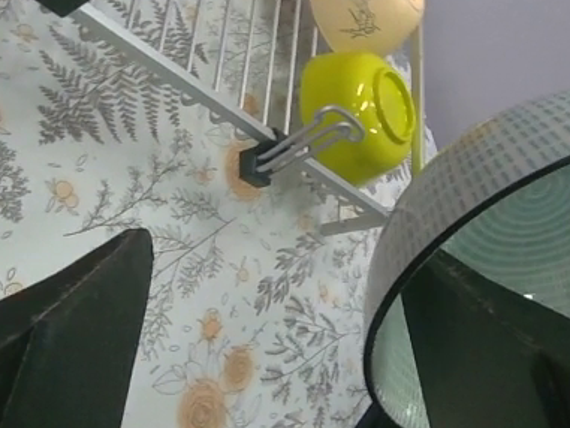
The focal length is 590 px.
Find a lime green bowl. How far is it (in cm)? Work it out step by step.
Position in the image: (358, 83)
Endpoints: (337, 55), (380, 174)
Size in pixels = √((380 − 337)² + (174 − 55)²) = 127 px
Physical size ≈ 9.6 cm
Depth = focal length × physical size ÷ size in pixels = 590 × 9.6 ÷ 127 = 44.6 cm
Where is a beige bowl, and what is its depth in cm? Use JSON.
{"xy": [368, 3], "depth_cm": 46.7}
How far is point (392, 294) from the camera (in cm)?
12.3
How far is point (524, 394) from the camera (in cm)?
7.3
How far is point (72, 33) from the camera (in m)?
0.345
